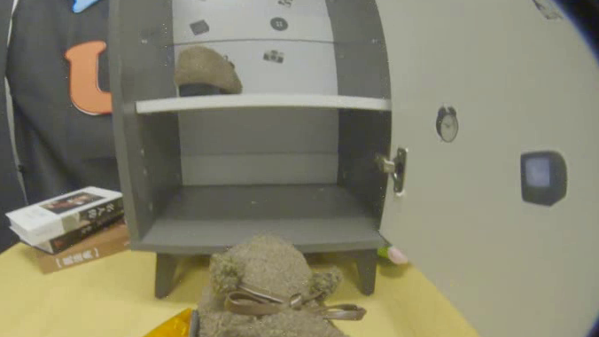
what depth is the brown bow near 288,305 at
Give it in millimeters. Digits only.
128
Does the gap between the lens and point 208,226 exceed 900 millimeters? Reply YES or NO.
NO
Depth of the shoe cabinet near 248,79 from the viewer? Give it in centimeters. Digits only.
57.3
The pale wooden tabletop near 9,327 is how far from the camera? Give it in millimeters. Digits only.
186
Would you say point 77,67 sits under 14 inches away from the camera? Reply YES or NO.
NO
